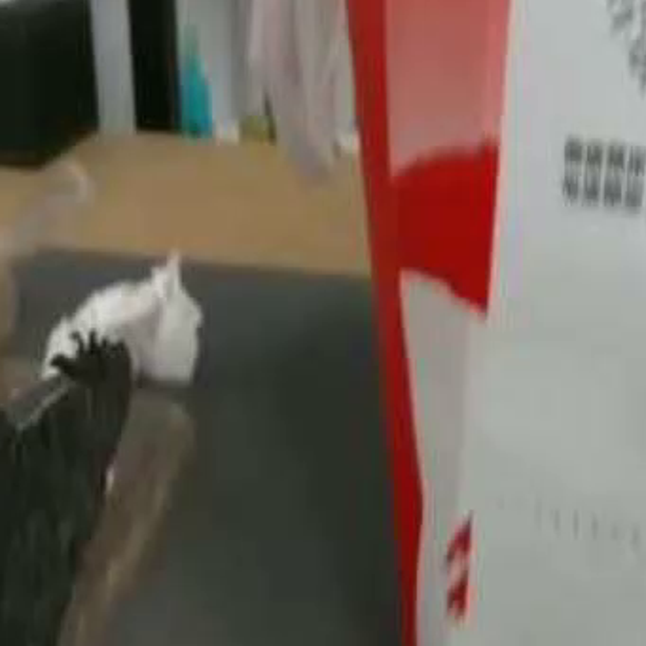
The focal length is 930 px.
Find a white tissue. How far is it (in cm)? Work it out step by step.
Position in the image: (152, 313)
Edges: (77, 307), (199, 323)
Apparent size = √((199 - 77)² + (323 - 307)²) = 123 px
Real size ≈ 6.5 cm
Depth = focal length · real size / apparent size = 930 · 6.5 / 123 = 49.1 cm
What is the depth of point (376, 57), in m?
0.264
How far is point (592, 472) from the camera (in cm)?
22.7
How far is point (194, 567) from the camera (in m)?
0.380
